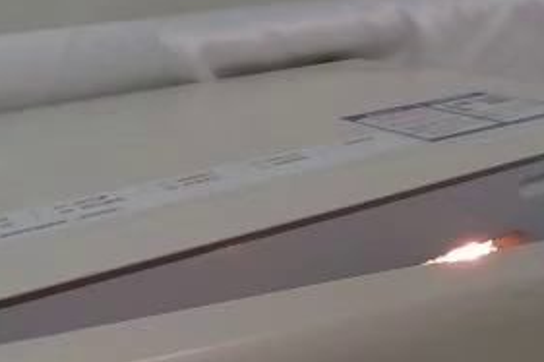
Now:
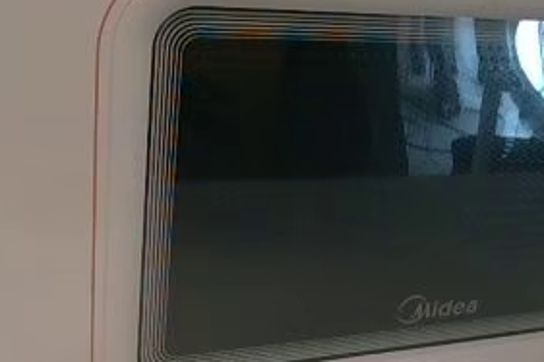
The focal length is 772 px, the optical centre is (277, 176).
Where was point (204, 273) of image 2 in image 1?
out of view
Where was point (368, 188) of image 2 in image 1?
out of view
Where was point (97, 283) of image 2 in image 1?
out of view
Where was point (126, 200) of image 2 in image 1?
out of view
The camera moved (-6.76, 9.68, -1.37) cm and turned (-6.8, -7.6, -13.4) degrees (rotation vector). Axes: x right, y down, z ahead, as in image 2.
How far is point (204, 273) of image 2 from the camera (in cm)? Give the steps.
Same point in image 1: out of view, so can't triangulate
Estimated depth ~ 24.3 cm
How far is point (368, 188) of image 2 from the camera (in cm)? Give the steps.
Same point in image 1: out of view, so can't triangulate
Estimated depth ~ 25.3 cm
